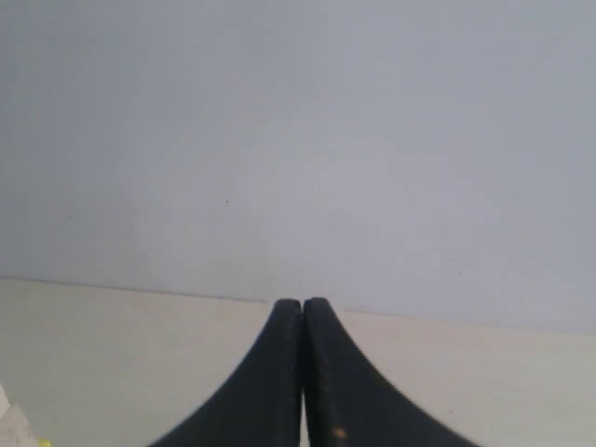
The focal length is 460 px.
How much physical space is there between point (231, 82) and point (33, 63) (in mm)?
241

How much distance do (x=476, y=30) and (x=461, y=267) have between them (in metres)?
0.288

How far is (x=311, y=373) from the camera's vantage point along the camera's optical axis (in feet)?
0.305

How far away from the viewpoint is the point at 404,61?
0.457 metres

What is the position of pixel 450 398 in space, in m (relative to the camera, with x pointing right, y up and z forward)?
(0.176, -0.201, 0.544)

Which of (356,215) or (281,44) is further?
(356,215)

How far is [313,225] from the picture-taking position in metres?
0.592

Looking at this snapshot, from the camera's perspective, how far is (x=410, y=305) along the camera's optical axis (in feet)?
2.096

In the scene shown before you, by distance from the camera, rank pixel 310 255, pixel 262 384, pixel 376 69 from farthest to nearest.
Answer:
1. pixel 310 255
2. pixel 376 69
3. pixel 262 384

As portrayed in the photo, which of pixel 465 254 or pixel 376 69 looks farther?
pixel 465 254

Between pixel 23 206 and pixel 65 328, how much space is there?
7.28 inches

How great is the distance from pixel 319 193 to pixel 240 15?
0.720ft

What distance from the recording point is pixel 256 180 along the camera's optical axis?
56.9 centimetres

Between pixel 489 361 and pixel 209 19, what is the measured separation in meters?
0.519

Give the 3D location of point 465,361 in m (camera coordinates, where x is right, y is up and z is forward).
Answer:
(0.209, -0.172, 0.588)

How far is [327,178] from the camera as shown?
0.550 meters

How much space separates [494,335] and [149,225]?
0.491 m

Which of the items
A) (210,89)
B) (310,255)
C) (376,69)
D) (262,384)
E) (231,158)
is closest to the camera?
(262,384)

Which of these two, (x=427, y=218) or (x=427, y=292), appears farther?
(x=427, y=292)

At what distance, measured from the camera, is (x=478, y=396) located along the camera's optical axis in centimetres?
54.4

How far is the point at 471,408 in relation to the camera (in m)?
0.531

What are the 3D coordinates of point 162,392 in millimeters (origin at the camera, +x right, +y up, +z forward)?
(-163, -203, 565)

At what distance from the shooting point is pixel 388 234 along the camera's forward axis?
1.906 ft
